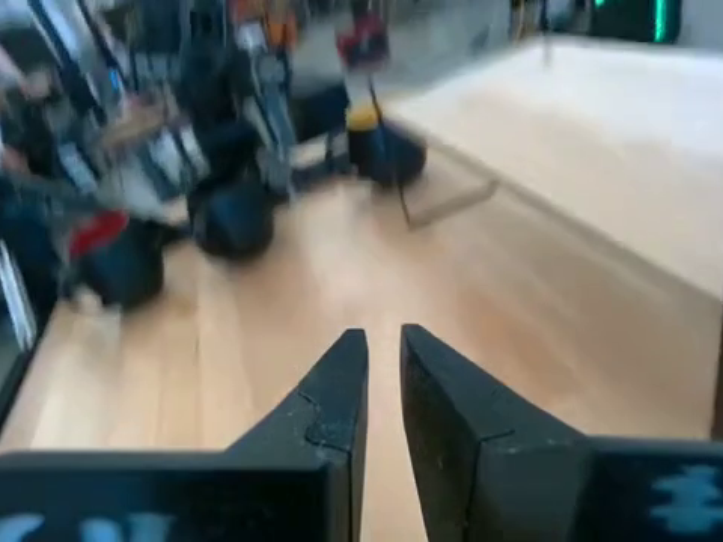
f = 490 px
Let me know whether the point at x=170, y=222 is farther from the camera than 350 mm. Yes
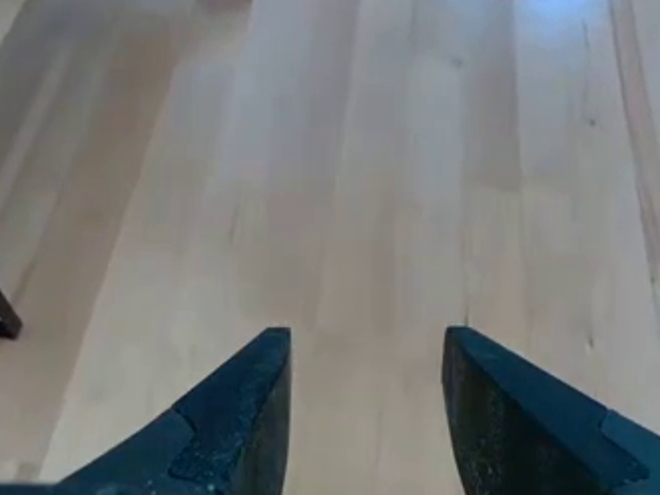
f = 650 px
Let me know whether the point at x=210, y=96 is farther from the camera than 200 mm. Yes
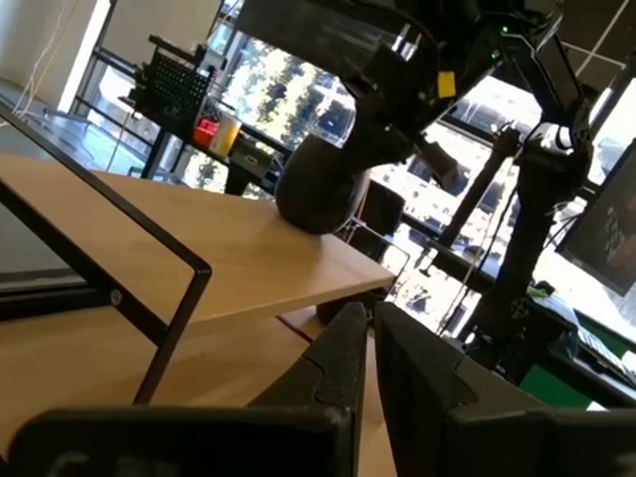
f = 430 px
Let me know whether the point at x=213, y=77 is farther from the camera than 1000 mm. Yes
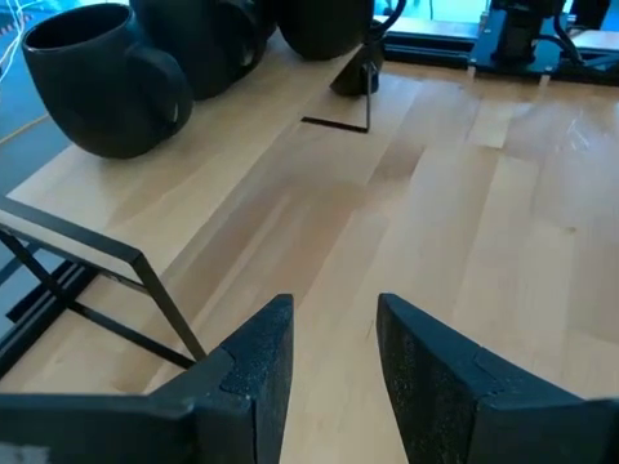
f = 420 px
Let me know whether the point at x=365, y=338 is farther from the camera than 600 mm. No
